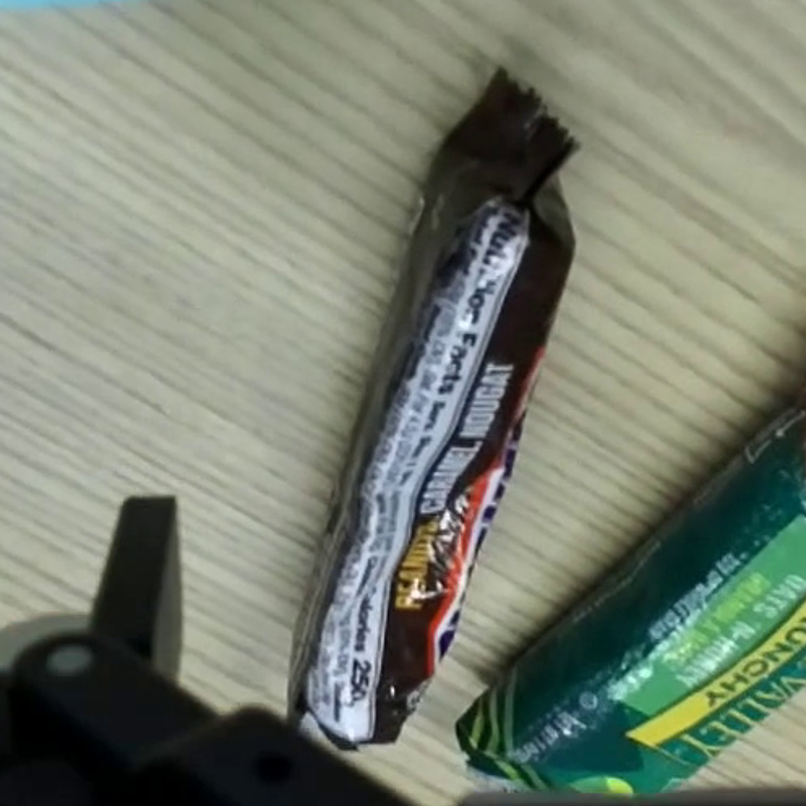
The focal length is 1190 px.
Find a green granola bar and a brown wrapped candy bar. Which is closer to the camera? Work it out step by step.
Green granola bar: at (673, 630), depth ≈ 22.6 cm
Brown wrapped candy bar: at (437, 448), depth ≈ 20.4 cm
Compare the depths: 20.4 < 22.6
Closer to the camera: brown wrapped candy bar
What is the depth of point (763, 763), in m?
0.277
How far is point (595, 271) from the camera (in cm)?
21.6
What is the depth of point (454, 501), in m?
0.214
